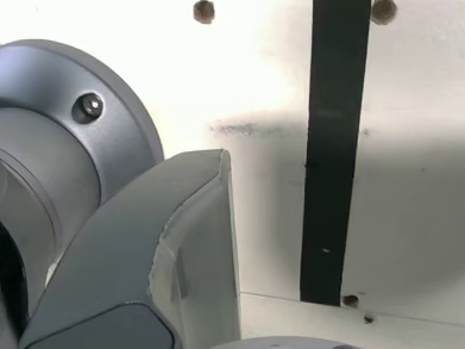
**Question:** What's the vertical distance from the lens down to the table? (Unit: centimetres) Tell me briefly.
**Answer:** The camera is 17.7 cm above the table.

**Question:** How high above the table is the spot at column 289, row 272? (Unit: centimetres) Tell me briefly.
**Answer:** The spot at column 289, row 272 is 0.0 cm above the table.

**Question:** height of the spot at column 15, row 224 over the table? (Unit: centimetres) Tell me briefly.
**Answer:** The spot at column 15, row 224 is 7.4 cm above the table.

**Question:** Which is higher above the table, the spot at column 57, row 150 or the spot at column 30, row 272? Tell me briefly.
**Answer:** The one that's higher is the spot at column 30, row 272.

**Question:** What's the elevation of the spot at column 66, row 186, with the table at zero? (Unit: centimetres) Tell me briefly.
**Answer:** Relative to the table, the height of the spot at column 66, row 186 is 4.2 cm.

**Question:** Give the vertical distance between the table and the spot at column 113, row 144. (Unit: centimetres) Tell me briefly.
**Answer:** Measured up from the table, the spot at column 113, row 144 is at 1.6 cm.

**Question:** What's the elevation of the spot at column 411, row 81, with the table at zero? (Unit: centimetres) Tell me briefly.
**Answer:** Measured up from the table, the spot at column 411, row 81 is at 0.0 cm.

